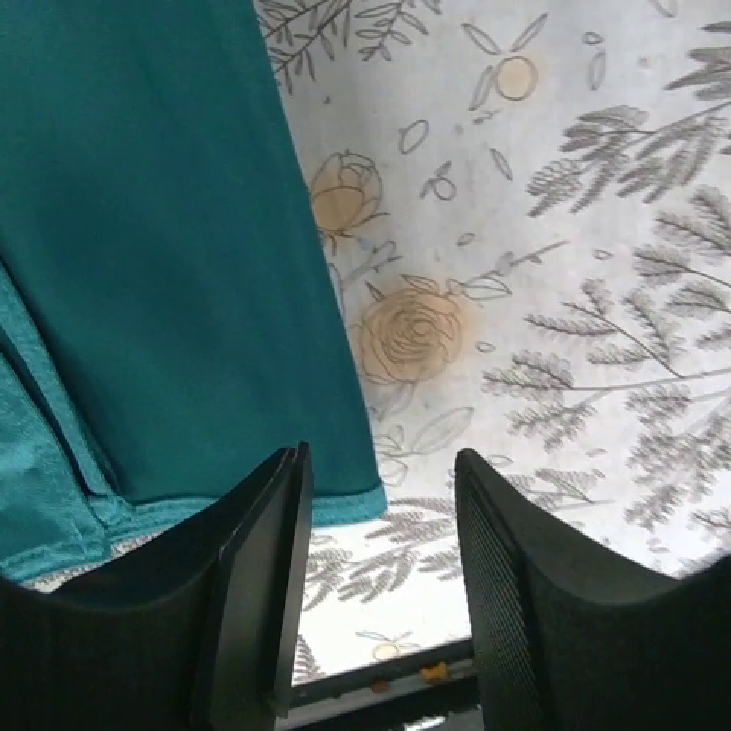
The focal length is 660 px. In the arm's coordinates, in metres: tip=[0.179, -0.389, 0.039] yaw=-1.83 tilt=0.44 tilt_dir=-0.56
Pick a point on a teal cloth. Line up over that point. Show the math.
Teal cloth: pixel (15, 156)
Where the gripper would land: (367, 404)
Error right in the picture ~ -0.073 m
Error up in the picture ~ 0.063 m
Picture right, in the arm's axes = (cos(yaw), sin(yaw)) = (cos(-1.83), sin(-1.83)) = (-0.256, -0.967)
Picture up, in the arm's axes = (-sin(yaw), cos(yaw)) = (0.967, -0.256)
Move = error right * picture right + error up * picture up = -0.073 * (-0.256, -0.967) + 0.063 * (0.967, -0.256) = (0.080, 0.054) m
Goal = tip + move = (0.179, -0.389) + (0.080, 0.054) = (0.259, -0.335) m
Length of the move = sqrt(0.080**2 + 0.054**2) = 0.097 m
Lined up before moving (within 0.02 m)? 0.097 >= 0.02, so no
